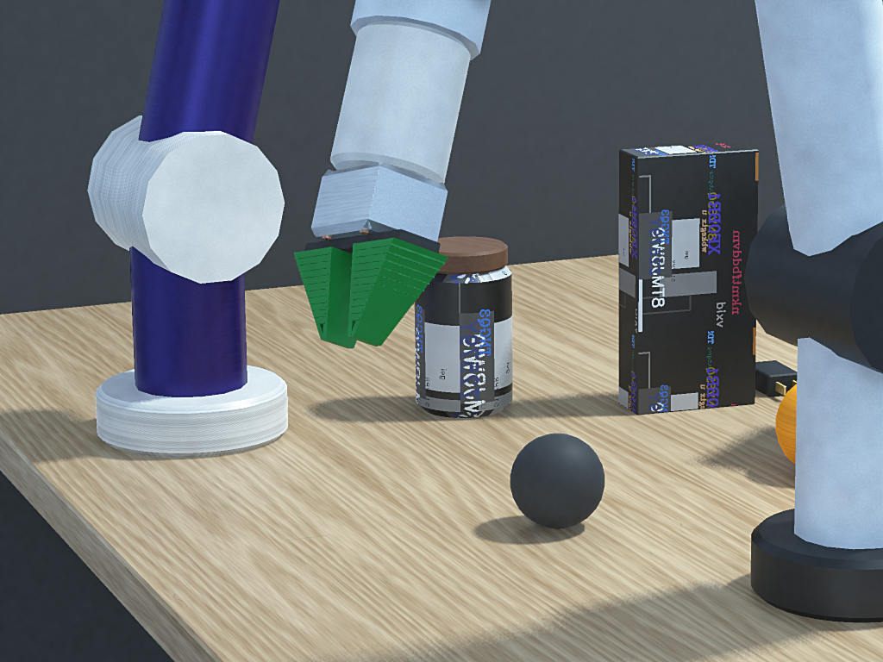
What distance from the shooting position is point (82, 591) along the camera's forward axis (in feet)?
7.409

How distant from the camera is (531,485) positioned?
5.131 feet

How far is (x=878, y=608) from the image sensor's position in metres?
1.413

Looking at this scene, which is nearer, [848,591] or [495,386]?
[848,591]

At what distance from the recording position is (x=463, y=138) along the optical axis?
2.306 metres

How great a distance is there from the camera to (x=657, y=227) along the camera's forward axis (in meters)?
1.816

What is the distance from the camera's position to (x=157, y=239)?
1.714 metres

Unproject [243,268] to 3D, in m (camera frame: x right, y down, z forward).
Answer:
(-0.130, -0.041, 1.745)

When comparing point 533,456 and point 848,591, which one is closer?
point 848,591

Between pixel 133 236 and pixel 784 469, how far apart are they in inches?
17.69

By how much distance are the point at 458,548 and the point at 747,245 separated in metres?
0.396

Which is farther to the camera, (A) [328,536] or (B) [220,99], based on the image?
(B) [220,99]

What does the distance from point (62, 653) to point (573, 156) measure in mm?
621

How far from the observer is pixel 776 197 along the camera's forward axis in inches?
95.97

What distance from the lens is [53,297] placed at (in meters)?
2.195

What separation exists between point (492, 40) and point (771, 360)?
502 mm

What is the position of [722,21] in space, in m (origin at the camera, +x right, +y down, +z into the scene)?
(0.251, -0.277, 2.379)
